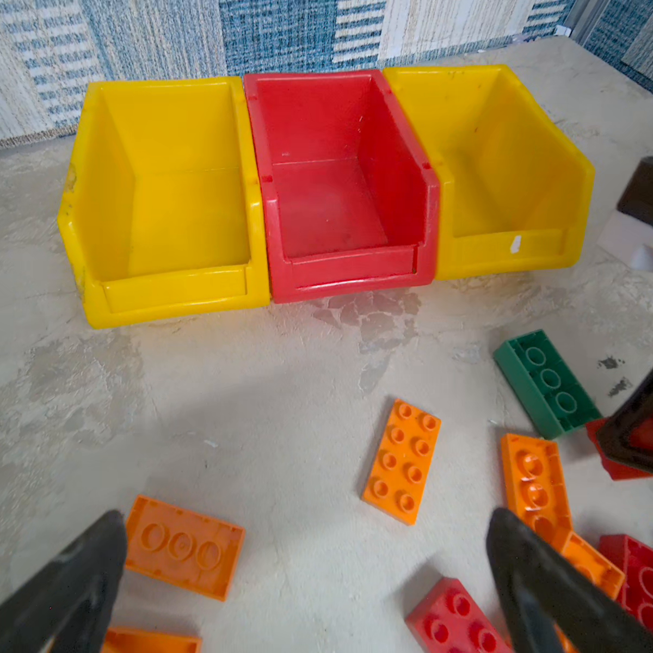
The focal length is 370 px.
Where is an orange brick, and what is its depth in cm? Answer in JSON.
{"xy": [400, 470], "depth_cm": 22.2}
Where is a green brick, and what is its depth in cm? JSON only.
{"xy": [556, 402], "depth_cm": 23.6}
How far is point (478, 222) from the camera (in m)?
0.339
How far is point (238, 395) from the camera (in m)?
0.250
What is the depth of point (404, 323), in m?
0.286
